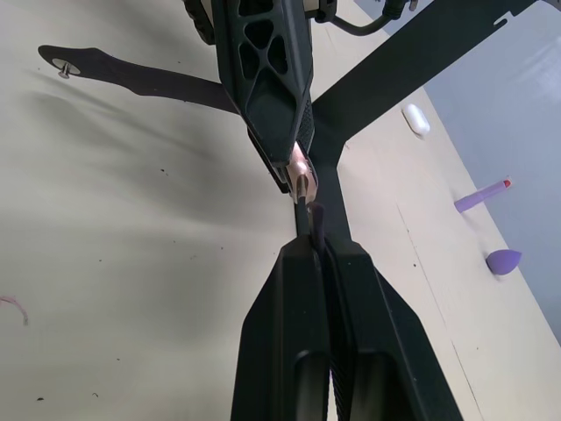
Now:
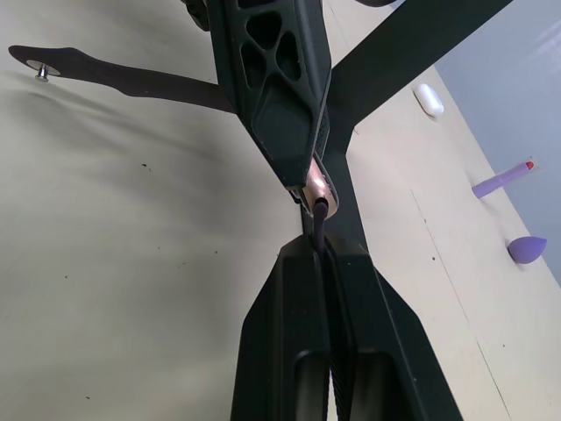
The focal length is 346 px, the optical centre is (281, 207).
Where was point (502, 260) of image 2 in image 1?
[481, 271]
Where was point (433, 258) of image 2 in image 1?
[414, 265]
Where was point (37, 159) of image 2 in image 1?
[53, 153]
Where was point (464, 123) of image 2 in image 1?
[448, 140]
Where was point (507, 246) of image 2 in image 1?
[486, 258]
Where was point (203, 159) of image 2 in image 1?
[205, 161]
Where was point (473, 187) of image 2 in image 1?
[455, 202]
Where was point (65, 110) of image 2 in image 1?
[79, 110]
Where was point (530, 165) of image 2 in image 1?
[507, 183]
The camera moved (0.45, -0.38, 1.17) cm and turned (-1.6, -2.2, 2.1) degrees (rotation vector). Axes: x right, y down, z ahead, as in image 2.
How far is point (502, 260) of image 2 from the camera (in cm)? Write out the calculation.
Match in image 1: (481, 271)
Lens distortion: small
Corrected for the turn = (481, 271) rotated by (1.6, 2.2, -2.1) degrees = (500, 255)
Shift in y = 255 - 260 = -5 px, too small to triangulate
Estimated depth ≈ 40.8 cm
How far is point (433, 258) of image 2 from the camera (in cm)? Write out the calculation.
Match in image 1: (414, 265)
Lens distortion: small
Corrected for the turn = (414, 265) rotated by (1.6, 2.2, -2.1) degrees = (431, 251)
Shift in y = 251 - 258 = -7 px, too small to triangulate
Estimated depth ≈ 29.1 cm
